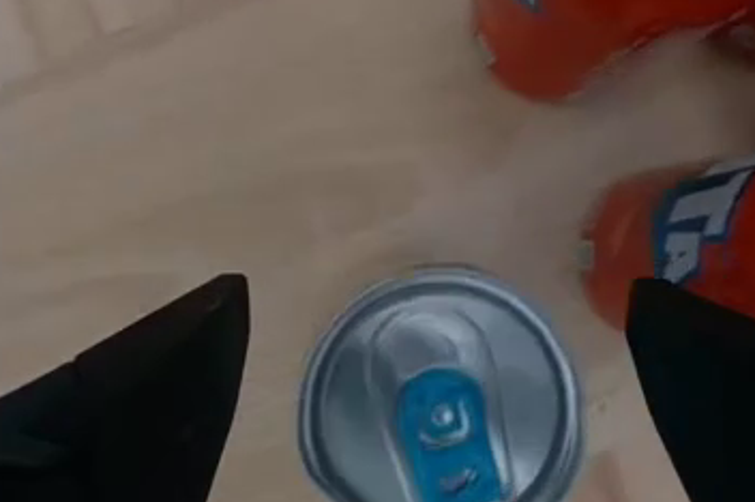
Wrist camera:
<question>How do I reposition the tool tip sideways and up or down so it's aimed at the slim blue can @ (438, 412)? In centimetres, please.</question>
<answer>Left by 0.1 cm, down by 2.3 cm</answer>
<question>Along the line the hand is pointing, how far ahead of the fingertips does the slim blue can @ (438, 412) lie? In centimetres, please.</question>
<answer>Approx. 0.5 cm</answer>
